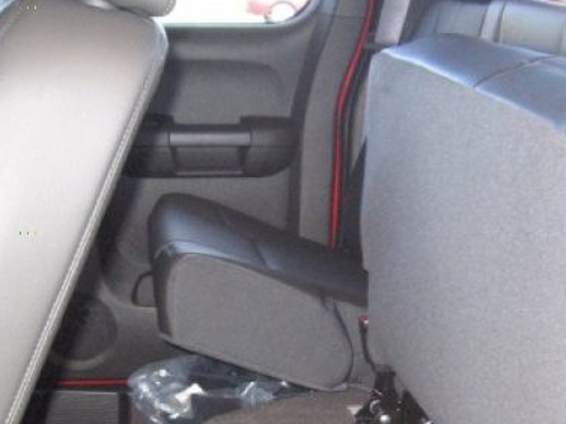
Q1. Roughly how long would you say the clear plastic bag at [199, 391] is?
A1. About 39 cm

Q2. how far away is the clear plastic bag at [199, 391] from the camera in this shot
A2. About 385 cm

